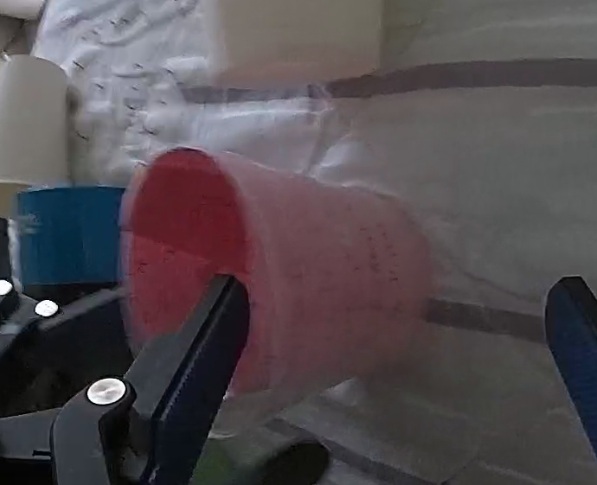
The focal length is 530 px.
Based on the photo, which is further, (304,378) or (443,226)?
(443,226)

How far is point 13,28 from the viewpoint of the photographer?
7.199 ft

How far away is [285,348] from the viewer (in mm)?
112

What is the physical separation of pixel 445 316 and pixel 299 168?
72 mm

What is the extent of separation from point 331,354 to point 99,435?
6.5cm

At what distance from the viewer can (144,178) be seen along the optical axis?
0.136m

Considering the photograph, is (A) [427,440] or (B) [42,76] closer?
(A) [427,440]

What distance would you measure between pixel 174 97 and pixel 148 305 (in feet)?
0.399

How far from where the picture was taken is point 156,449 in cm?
7.6

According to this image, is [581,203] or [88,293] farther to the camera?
[88,293]

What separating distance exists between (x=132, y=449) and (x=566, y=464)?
4.42 inches

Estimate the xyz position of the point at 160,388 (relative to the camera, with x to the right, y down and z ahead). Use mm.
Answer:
(-23, 25, 85)

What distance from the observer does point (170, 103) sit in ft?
0.776

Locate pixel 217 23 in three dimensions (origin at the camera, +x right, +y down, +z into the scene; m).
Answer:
(-0.024, -0.059, 0.138)

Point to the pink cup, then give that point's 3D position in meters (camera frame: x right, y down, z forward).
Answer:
[281, 275], at (-0.004, 0.007, 0.109)

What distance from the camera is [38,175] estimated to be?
0.890 ft

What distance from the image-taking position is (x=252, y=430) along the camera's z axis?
8.21 inches

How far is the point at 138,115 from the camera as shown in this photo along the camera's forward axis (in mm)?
256
